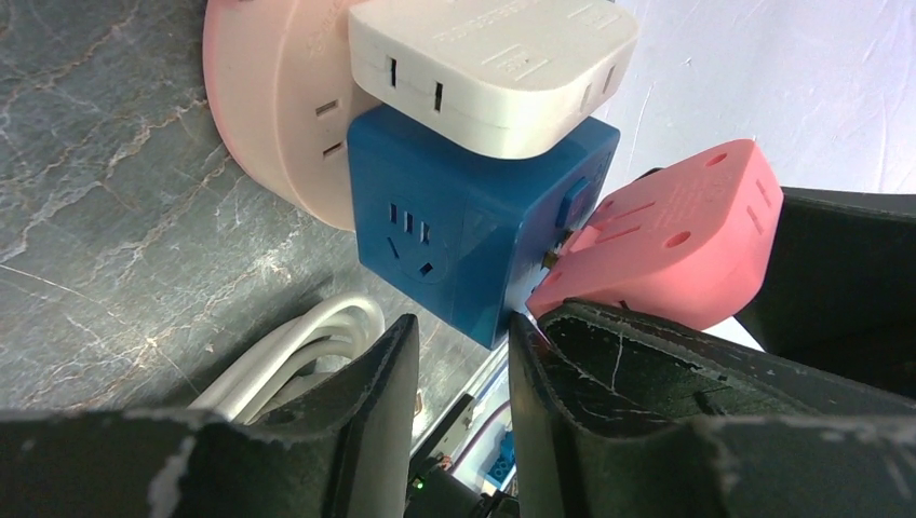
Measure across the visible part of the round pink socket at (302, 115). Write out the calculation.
Physical span ~ 3.7 cm
Edge pixels: (212, 115), (357, 115)
Span in the image = 357 - 212 = 145 px
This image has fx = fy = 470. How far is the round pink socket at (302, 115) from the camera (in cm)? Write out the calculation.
Depth = focal length * physical span / span in the image = 470 * 3.7 / 145 = 12.0 cm
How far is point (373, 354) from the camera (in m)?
0.104
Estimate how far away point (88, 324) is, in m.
0.123
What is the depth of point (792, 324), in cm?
15.3
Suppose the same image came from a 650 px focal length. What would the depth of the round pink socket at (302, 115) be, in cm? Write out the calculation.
Depth = focal length * physical span / span in the image = 650 * 3.7 / 145 = 16.6 cm
